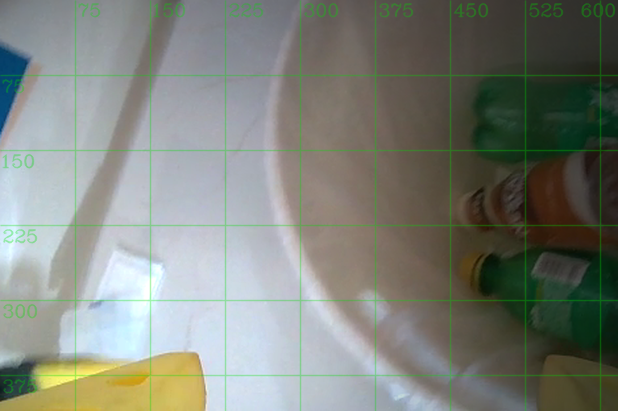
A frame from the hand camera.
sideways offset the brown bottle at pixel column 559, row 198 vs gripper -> Around 10.7 centimeters to the right.
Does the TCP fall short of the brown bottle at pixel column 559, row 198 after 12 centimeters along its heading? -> Yes.
